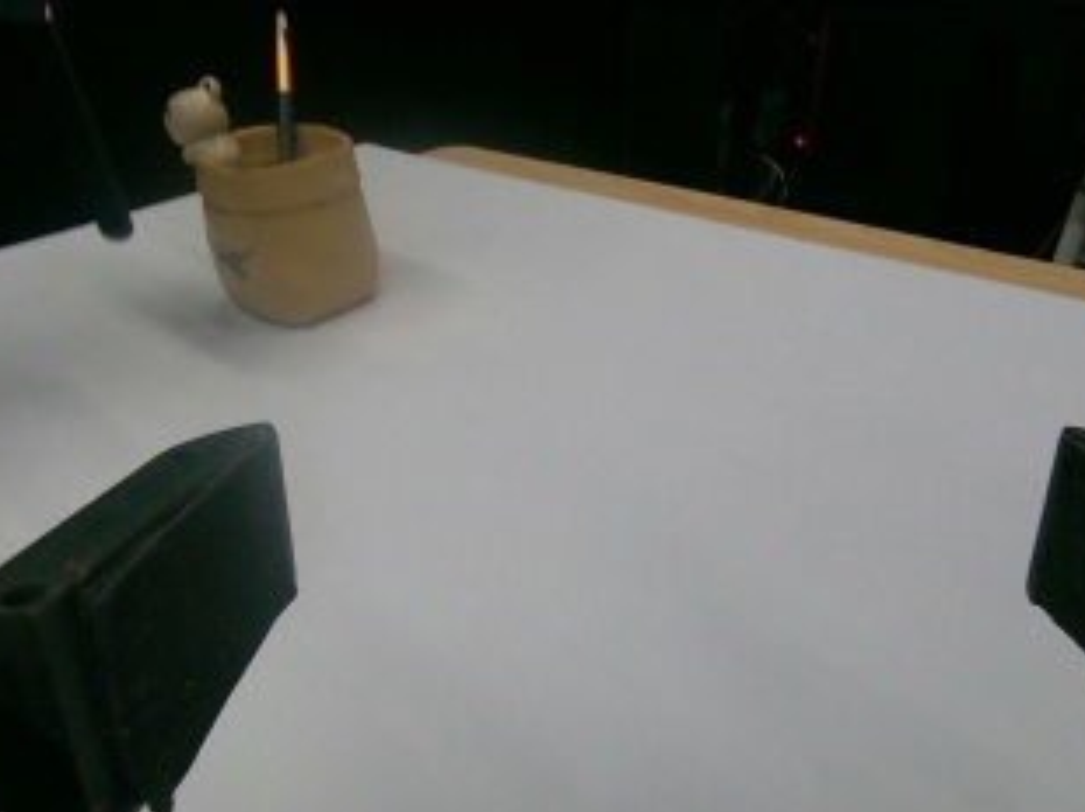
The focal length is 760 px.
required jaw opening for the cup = 7.3 centimetres
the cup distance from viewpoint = 33.7 centimetres
